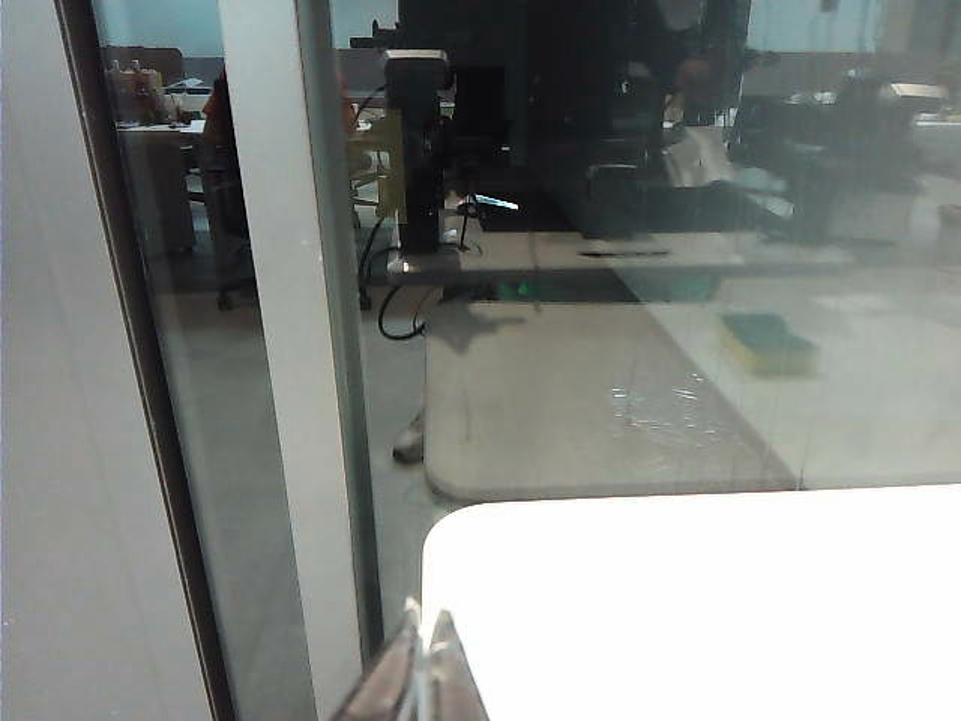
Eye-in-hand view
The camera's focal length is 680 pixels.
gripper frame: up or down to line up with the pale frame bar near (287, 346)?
Down.
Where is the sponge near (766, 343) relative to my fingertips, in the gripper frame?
Right by 19.1 cm, down by 13.4 cm, forward by 34.9 cm.
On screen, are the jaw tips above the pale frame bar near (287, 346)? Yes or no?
No.
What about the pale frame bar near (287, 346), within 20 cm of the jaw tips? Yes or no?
No.
